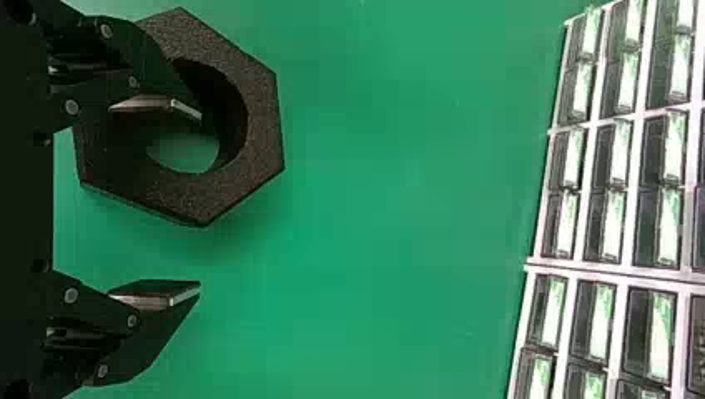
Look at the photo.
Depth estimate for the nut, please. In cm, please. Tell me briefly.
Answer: Along the camera's viewing axis, the nut is 23.2 centimeters out.
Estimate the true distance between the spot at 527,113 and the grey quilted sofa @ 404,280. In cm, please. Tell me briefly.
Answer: I can't find the grey quilted sofa in this picture.
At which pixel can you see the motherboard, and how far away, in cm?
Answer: I'd need a view that shows the motherboard, and this one doesn't.
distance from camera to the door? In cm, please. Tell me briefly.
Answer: The camera can't see the door from here.
